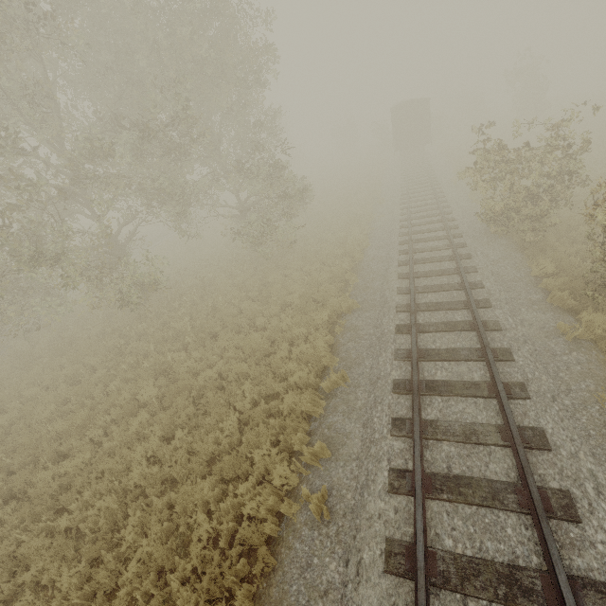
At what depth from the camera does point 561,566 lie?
141 inches

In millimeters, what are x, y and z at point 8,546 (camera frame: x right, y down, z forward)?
(-6208, 5149, 6398)

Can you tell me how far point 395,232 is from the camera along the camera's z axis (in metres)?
14.7

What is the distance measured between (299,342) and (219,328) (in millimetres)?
3638

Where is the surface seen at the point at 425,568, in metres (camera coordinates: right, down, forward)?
(1.61, 3.49, 3.99)

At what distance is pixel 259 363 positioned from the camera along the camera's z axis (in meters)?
9.74

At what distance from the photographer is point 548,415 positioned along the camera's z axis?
5.38 m

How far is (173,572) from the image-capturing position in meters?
5.36

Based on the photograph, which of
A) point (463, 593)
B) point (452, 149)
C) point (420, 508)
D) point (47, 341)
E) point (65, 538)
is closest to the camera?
point (463, 593)

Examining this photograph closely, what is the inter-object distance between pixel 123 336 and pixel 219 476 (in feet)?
30.4

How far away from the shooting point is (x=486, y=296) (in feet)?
28.4

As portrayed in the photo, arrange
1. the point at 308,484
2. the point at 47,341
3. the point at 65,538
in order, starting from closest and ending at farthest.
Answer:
the point at 308,484 < the point at 65,538 < the point at 47,341

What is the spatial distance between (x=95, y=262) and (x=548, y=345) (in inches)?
728

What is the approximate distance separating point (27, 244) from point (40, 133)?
4.07 m

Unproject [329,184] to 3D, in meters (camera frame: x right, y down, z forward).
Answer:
(2.85, -12.56, 32.03)

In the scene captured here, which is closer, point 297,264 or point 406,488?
point 406,488

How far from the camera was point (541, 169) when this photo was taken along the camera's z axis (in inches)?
400

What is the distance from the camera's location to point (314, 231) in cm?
1873

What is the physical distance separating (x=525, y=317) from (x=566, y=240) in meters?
5.28

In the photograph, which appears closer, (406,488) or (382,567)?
(382,567)

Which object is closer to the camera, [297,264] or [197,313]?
[197,313]

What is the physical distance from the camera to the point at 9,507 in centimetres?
703

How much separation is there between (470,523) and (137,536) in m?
5.82
